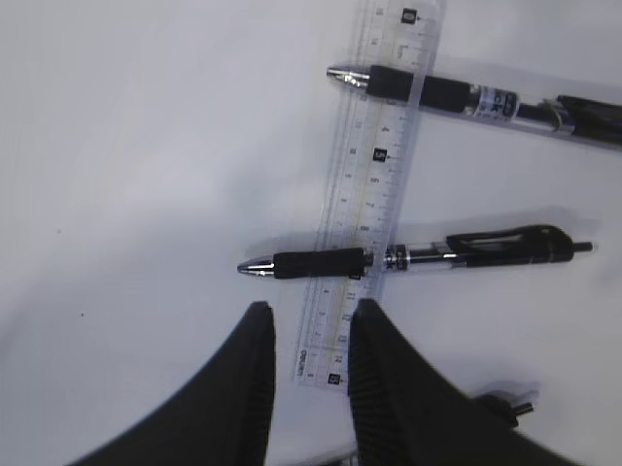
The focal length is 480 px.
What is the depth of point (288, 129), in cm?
19.7
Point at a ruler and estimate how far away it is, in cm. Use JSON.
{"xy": [396, 36], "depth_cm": 18.6}
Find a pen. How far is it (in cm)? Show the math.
Location: (535, 243)
Edges: (237, 268), (572, 241)
Apparent span = √((572 − 237)² + (268 − 241)²) = 336 px
Physical span ≈ 14.0 cm
Depth = focal length × physical span / apparent span = 480 × 14.0 / 336 = 20.0 cm
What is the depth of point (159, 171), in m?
0.203
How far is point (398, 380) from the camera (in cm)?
8.1
